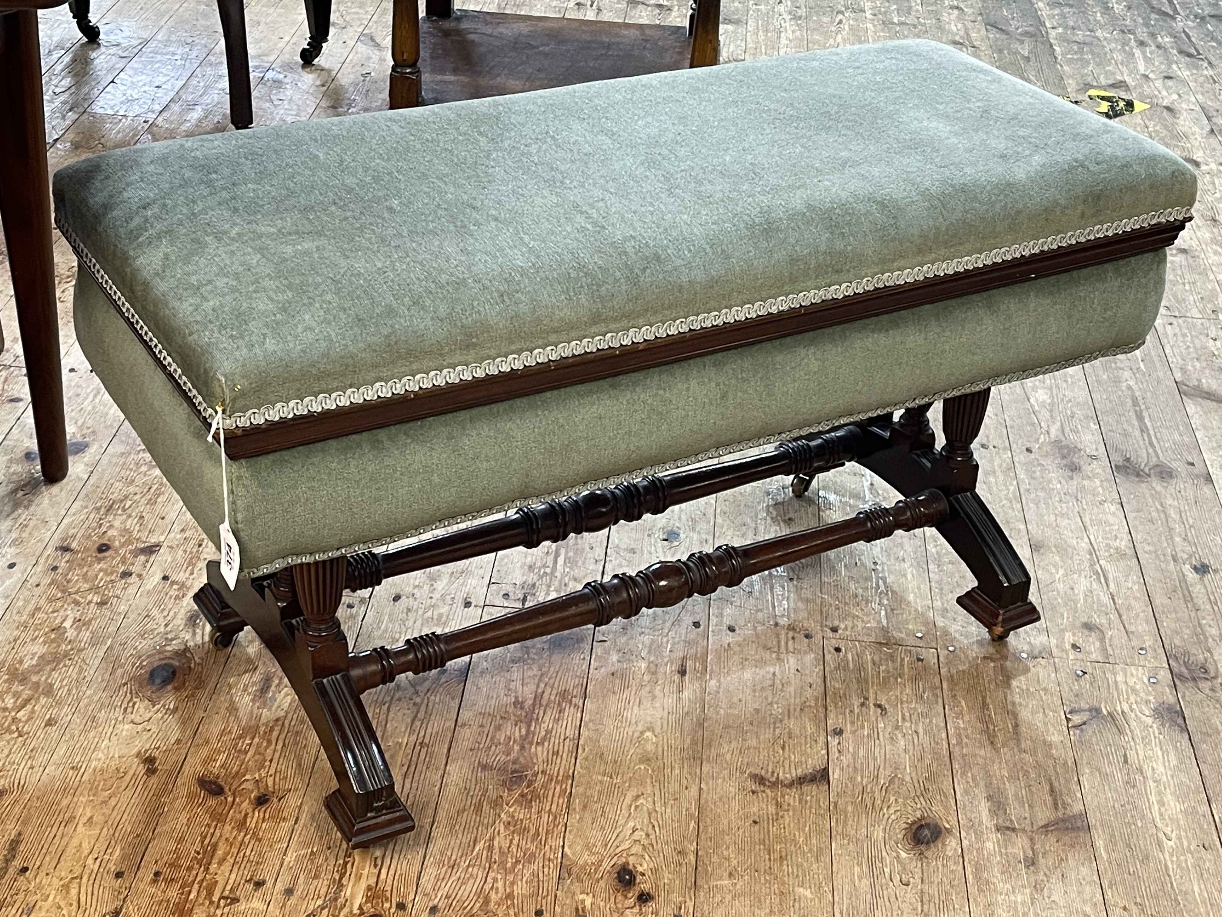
1. How much distance separates the camera from the surface at column 1189, row 740?
Roughly 2.00 metres
2. Where along the depth axis is the duet stool, counting from the camera?
Roughly 1.63 metres
3. i need the depth for the carved block foot at column 370, row 822
Roughly 1.81 metres
4. Can you estimate how far the duet stool at column 602, row 333 is from the paper auction tag at column 225, row 527?
Roughly 0.33 metres
5. What's the z-distance of the tag string from the camera?
Roughly 1.53 metres
6. Quick one: depth of the paper auction tag at column 225, row 527?
Roughly 1.58 metres
7. How far does the camera sit from the green velvet cushion at column 585, row 221?
Roughly 1.67 metres
8. The surface at column 669, row 225 is how far from the camera?
Roughly 1.68 metres
